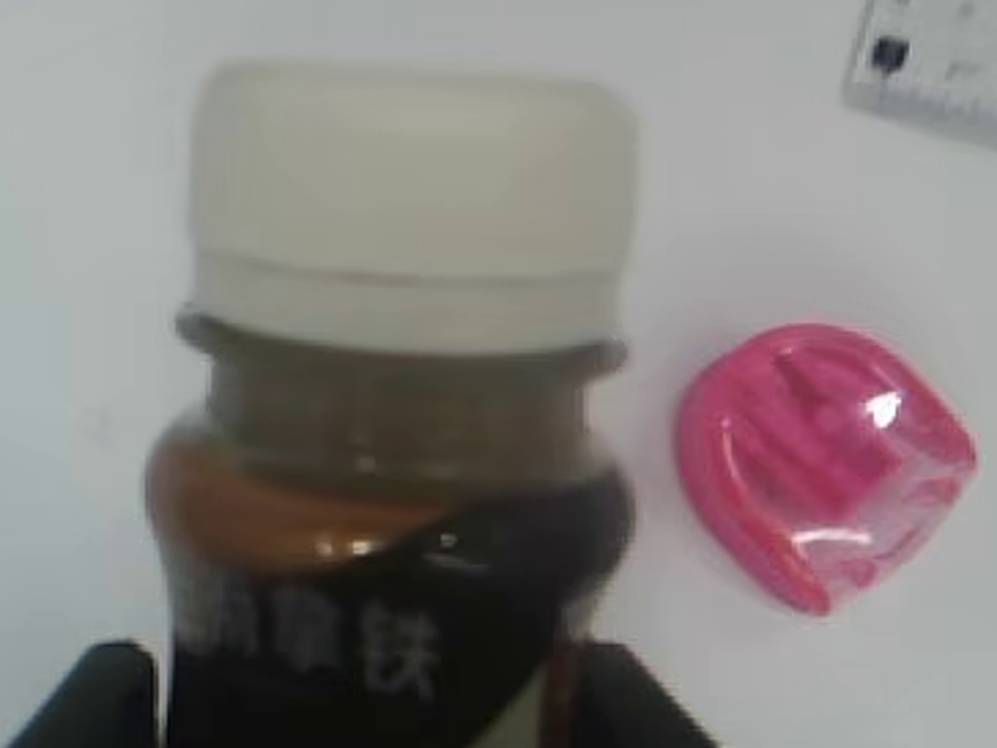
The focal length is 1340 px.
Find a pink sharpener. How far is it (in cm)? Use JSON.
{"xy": [825, 464], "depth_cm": 20.5}
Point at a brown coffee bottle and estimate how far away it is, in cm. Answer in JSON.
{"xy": [401, 571], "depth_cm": 9.1}
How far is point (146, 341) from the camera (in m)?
0.220
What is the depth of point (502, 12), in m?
0.228
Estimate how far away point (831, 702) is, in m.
0.215
